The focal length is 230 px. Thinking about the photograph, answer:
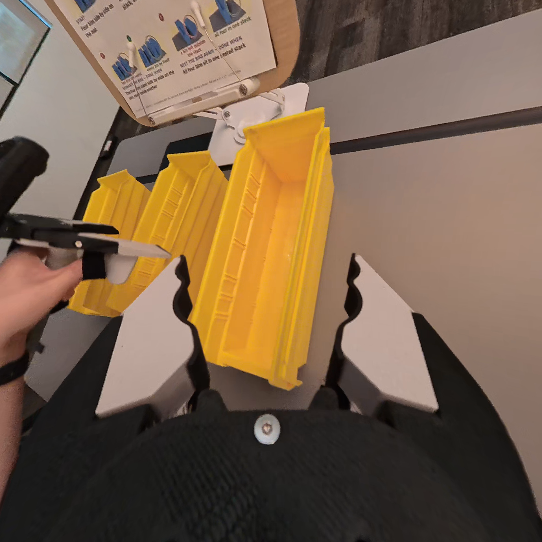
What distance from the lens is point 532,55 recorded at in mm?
284

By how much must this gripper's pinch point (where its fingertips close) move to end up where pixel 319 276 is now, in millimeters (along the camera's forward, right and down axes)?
(170, 71, 21)

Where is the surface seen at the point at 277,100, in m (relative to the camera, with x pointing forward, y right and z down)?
(0.416, 0.012, -0.311)

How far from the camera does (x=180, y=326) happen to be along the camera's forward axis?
81mm

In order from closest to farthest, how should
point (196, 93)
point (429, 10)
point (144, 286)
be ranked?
point (196, 93)
point (144, 286)
point (429, 10)

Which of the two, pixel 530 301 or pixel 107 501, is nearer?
pixel 107 501

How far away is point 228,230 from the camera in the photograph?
0.902 feet

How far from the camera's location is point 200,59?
0.298 meters

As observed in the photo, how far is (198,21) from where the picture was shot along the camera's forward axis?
0.883 feet

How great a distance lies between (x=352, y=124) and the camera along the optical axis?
1.227 feet

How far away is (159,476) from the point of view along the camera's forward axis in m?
0.043

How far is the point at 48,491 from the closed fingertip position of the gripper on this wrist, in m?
0.129

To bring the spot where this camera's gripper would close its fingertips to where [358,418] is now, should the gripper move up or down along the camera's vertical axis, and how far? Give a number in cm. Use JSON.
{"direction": "down", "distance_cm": 4.7}

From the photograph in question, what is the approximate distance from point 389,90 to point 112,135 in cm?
323.9

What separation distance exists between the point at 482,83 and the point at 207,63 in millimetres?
364

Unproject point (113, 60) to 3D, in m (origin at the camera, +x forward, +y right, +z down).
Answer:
(0.340, -0.235, -0.314)

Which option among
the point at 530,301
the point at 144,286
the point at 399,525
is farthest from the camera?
the point at 144,286

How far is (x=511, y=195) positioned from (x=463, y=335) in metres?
0.167

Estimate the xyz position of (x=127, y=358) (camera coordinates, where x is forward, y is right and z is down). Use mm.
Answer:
(70, -44, 27)

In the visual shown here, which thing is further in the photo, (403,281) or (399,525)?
(403,281)

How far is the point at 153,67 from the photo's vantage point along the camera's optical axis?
1.074 feet

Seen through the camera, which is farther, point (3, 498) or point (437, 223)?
point (437, 223)

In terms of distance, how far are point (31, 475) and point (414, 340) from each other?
0.336 ft

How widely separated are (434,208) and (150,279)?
45.3cm

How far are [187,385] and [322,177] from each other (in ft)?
0.816

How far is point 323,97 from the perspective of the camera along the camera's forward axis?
1.371ft

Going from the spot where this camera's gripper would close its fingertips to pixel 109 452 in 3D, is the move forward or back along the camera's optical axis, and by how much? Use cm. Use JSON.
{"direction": "back", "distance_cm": 10.3}
